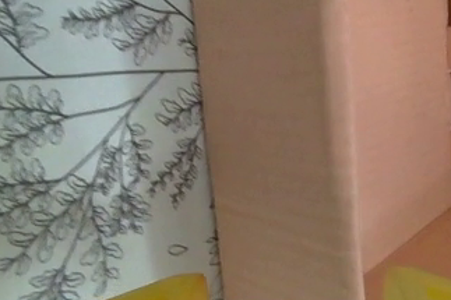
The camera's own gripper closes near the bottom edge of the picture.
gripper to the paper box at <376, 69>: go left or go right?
Right, that's it.
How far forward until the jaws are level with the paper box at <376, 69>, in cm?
About 10.8 cm, forward only.
